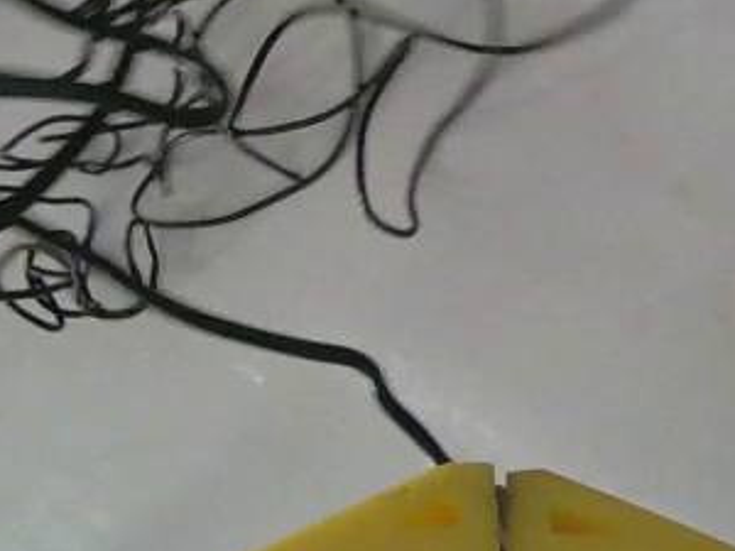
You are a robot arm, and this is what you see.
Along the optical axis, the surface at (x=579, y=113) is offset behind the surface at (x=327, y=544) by 11.3 centimetres.
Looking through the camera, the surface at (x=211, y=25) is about 23.8 centimetres away.
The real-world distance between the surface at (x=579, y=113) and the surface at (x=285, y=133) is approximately 7.4 centimetres.
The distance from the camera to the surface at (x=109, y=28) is 25.3 centimetres.
